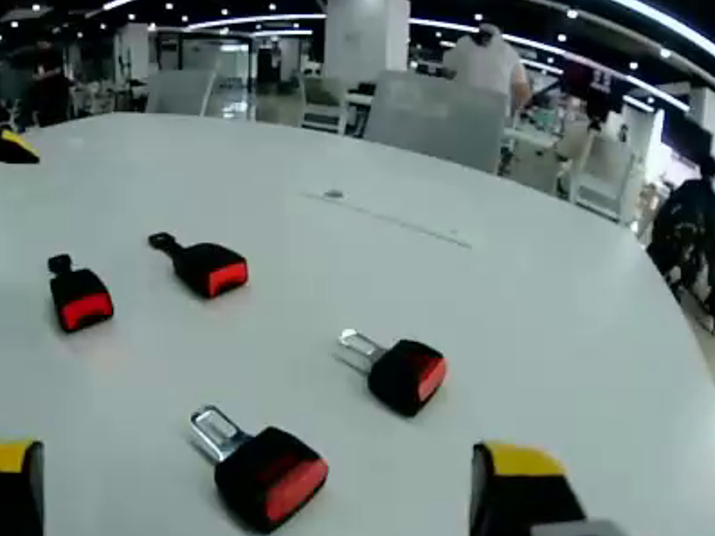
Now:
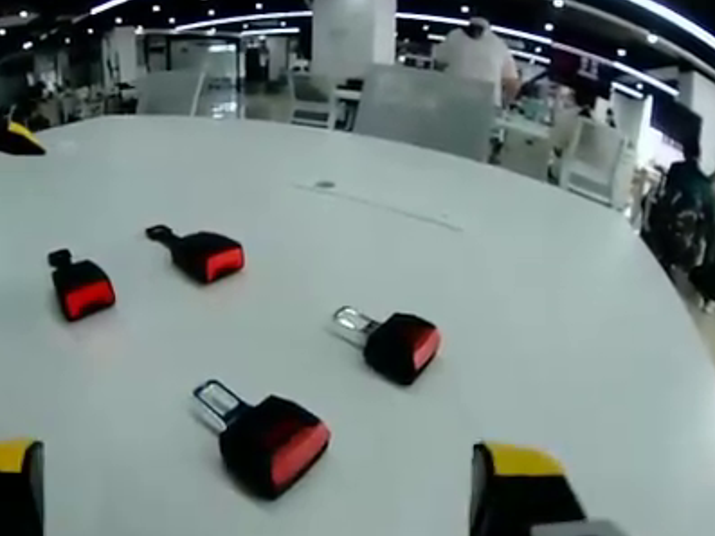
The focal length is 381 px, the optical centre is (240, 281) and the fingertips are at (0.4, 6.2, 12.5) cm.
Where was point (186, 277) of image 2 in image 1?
[188, 290]
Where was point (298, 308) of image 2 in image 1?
[301, 327]
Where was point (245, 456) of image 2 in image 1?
[241, 490]
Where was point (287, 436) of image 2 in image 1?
[284, 470]
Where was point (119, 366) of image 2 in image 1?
[117, 382]
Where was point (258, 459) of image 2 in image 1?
[253, 494]
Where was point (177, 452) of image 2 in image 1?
[173, 476]
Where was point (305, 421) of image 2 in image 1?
[303, 456]
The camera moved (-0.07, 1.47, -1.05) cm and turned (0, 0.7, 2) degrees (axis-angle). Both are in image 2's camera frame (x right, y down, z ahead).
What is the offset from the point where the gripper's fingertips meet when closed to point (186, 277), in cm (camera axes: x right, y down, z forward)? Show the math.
Same point in image 1: (188, 290)
Lens distortion: small
With the camera's turn undone = (188, 290) rotated by (0, -0.7, -2) degrees = (184, 292)
Shift in y = 292 − 277 = 15 px
Pixels from centre = 292 − 281 = 11 px
Depth = (focal length × move down − pixels from centre × move ahead) / shift = (381 × 1.47 − 11 × (-1.05)) / 15 = (560.07 − (-11.55)) / 15 = 571.62 / 15 = 38.1 cm
Right of the camera = (x − centre x) × depth / focal length = (186 − 240) × 38.1 / 381 = -5.4 cm
Down from the camera = (y − centre y) × depth / focal length = (277 − 281) × 38.1 / 381 = -0.4 cm
Offset = (right, down, depth) − fingertips = (-5.4, -0.4, 38.1) − (0.4, 6.2, 12.5) = (-5.8, -6.6, 25.6) cm
Between the fingers? no
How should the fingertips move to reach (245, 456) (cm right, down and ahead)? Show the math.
Same point in image 1: (241, 490)
Lens distortion: too large to triangulate
Depth ≈ 18.2 cm
Right of the camera ≈ 0.3 cm
Down from the camera ≈ 9.1 cm
Offset = (right, down, depth) − fingertips = (0.3, 9.1, 18.2) − (0.4, 6.2, 12.5) = (-0.1, 2.9, 5.7) cm
Between the fingers? no
